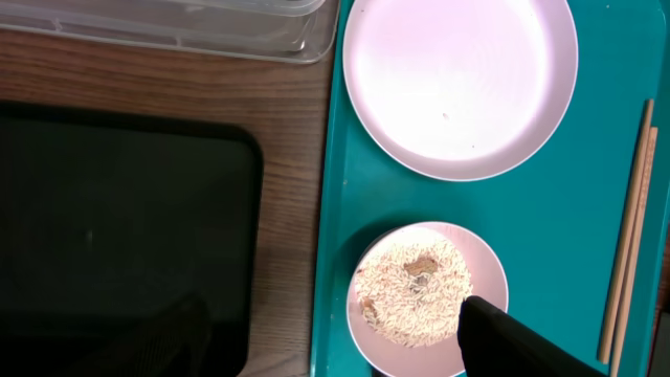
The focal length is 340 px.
shift to point the fingers at the small white bowl near (433, 360)	Right: 7.6 centimeters and down: 16.3 centimeters.
the white plate near (462, 64) L/R of the gripper	Right.
Tool tip up/down in camera frame to the white plate near (462, 64)	Up.
left or right from the fingertips to the teal tray near (542, 211)	Right.
the small white bowl near (433, 360) approach-axis distance ahead of gripper	10.7 centimeters.
gripper advance to level with the teal tray near (542, 211)	18.6 centimeters.
